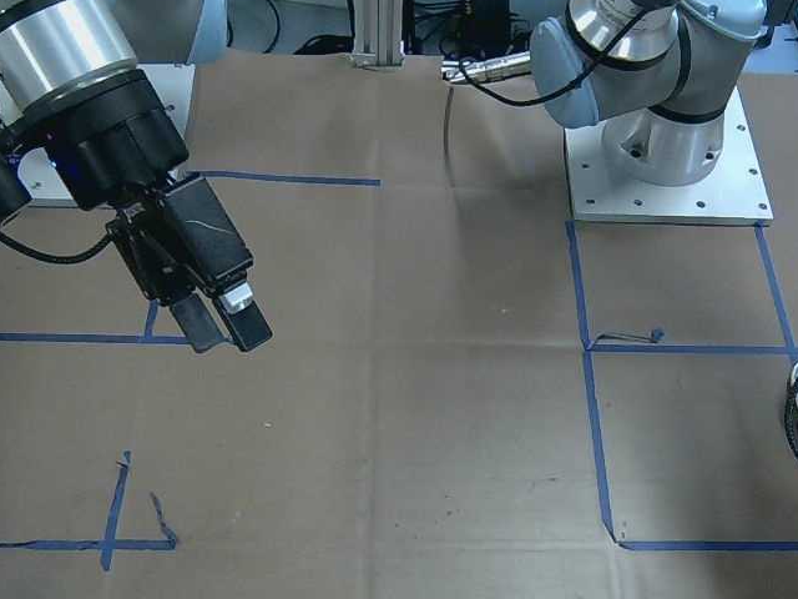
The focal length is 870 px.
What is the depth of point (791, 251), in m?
1.075
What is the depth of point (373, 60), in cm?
117.0
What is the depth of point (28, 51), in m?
0.477
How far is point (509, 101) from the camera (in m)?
1.141
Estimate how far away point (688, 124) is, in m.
1.036
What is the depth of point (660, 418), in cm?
94.5
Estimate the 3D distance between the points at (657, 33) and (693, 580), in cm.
54.6
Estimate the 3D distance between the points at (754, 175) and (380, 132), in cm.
48.8
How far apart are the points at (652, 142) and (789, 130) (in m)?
0.244
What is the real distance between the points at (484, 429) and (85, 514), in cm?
41.1
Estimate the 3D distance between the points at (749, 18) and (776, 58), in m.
1.559
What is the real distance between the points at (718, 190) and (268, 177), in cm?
56.7
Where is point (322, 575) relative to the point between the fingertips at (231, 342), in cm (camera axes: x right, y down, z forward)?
2.5, 20.2, 26.0
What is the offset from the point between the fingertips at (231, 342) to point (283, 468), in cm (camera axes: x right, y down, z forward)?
-2.2, 10.2, 31.7
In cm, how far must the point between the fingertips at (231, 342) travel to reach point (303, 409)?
35.6
